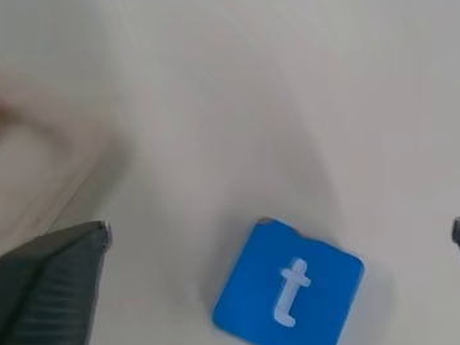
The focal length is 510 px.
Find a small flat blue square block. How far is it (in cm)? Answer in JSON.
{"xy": [288, 293], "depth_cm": 13.4}
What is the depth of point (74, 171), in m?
0.151
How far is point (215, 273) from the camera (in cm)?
14.5
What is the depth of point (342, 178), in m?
0.163
